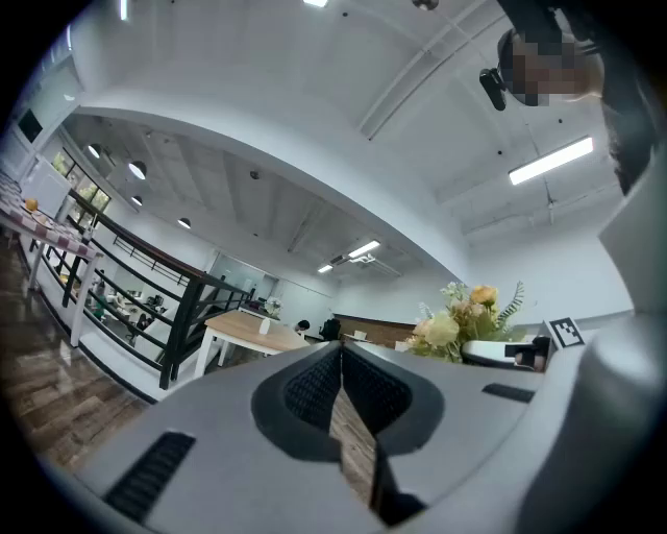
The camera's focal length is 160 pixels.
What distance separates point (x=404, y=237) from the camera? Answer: It's 177.4 centimeters away.
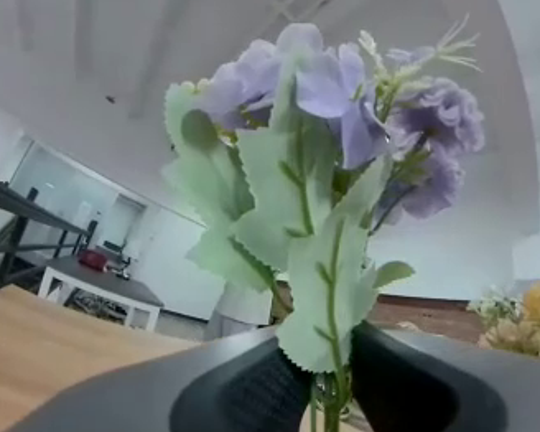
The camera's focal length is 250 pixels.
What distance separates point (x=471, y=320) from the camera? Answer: It's 222.3 centimeters away.
